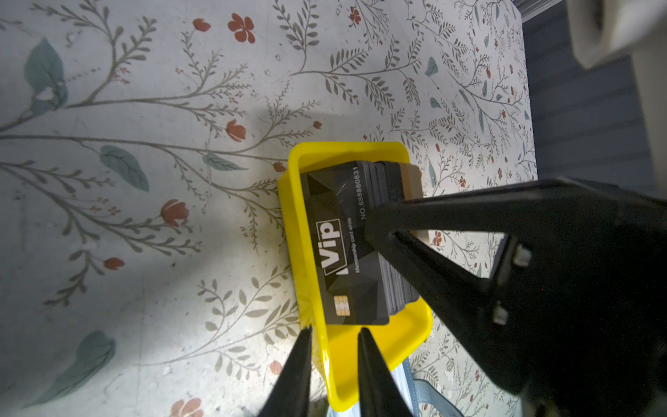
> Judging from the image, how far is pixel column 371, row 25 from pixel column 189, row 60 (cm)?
Around 16.3 centimeters.
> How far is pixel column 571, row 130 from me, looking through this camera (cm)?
It's roughly 48.3 centimeters from the lens.
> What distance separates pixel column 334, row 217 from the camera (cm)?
Around 12.9 centimeters.
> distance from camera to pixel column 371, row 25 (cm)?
Somewhere near 21.1 centimeters.
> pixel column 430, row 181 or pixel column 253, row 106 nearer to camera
Pixel column 253, row 106 is in front.
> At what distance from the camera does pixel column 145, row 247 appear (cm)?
Its depth is about 10.8 centimeters.
